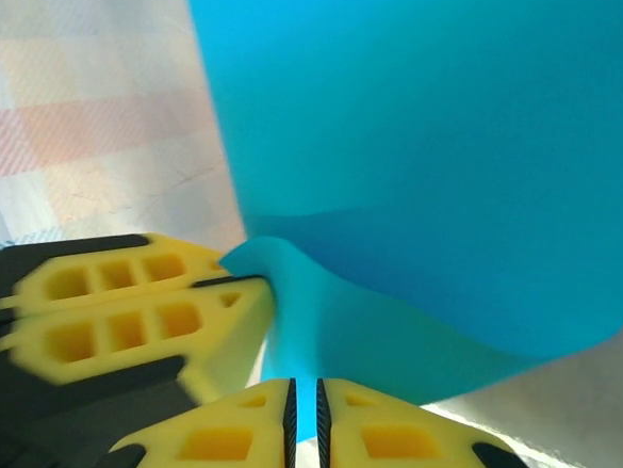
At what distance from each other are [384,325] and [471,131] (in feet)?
0.146

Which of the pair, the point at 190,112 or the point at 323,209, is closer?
the point at 323,209

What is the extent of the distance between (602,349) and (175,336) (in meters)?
0.091

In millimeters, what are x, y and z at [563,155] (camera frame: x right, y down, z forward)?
(35, -11, 59)

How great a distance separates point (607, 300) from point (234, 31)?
9.4 cm

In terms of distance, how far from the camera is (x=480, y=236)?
0.234 feet

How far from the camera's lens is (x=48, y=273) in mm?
104

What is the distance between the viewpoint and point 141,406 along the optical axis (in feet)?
0.288

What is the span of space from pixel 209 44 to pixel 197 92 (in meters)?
0.016

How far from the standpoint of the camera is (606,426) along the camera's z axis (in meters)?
0.070

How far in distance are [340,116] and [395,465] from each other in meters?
0.063

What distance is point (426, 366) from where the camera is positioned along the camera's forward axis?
0.086 m

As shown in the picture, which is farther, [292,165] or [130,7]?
[130,7]

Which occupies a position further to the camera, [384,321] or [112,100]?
[112,100]

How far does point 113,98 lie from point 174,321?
0.344 ft

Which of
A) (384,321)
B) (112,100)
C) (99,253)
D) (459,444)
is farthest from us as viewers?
(112,100)

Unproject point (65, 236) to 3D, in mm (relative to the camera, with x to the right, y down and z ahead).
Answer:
(-188, 2, 312)

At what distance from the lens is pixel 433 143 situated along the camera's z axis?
73 mm

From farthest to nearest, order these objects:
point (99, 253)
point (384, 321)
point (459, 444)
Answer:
point (99, 253) → point (384, 321) → point (459, 444)

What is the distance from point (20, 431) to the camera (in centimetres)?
7.4

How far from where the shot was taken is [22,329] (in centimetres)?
9.0

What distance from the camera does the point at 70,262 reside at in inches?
4.26

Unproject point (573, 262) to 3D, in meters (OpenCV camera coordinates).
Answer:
(0.039, 0.004, 0.063)
